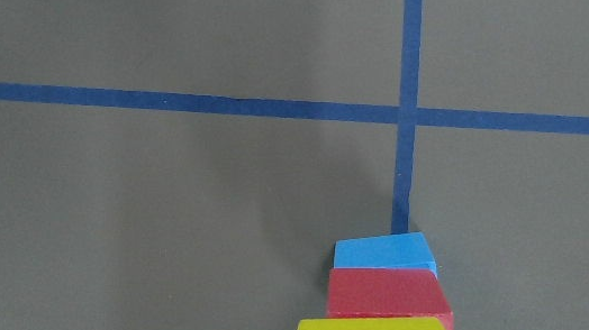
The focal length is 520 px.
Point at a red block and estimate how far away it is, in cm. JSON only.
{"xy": [359, 291], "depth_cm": 22.9}
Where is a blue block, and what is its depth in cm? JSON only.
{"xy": [407, 250], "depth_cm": 27.2}
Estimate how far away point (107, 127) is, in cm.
29.8
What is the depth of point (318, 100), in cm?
29.5
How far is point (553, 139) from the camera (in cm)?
29.4
